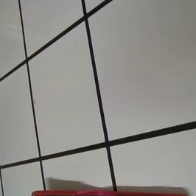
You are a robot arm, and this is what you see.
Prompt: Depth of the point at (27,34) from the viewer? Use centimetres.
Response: 30.3

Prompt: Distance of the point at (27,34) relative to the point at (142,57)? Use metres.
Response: 0.158

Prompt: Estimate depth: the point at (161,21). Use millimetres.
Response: 175

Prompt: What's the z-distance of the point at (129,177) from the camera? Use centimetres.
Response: 19.4

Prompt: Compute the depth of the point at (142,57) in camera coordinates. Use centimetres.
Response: 18.6

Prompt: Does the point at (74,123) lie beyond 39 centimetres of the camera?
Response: nope

